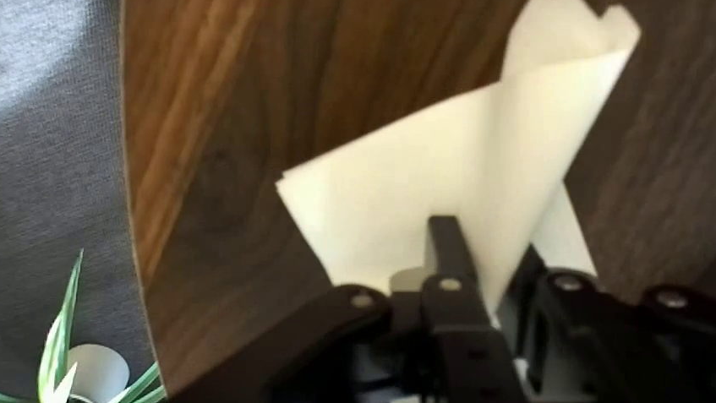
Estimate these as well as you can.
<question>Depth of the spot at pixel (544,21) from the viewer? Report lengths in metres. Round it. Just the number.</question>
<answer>0.15</answer>
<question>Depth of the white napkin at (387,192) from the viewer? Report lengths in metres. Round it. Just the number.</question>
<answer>0.16</answer>
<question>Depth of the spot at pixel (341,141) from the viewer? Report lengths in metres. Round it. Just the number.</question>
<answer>0.16</answer>
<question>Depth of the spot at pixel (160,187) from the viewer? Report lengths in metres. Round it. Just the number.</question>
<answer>0.16</answer>
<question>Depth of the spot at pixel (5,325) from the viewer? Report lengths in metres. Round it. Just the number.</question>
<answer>0.89</answer>
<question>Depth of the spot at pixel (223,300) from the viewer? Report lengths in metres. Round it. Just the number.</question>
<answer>0.18</answer>
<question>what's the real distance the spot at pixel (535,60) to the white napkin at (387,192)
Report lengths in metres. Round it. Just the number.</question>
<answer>0.05</answer>
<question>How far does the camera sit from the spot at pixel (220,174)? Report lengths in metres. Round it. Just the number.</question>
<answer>0.16</answer>
